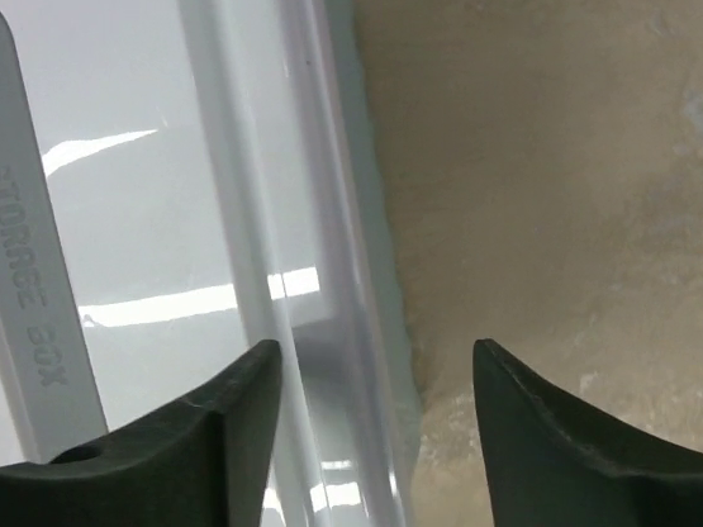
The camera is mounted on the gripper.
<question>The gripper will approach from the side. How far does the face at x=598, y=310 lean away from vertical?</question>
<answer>Approximately 90°.</answer>
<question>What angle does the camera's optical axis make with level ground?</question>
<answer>Approximately 71°.</answer>
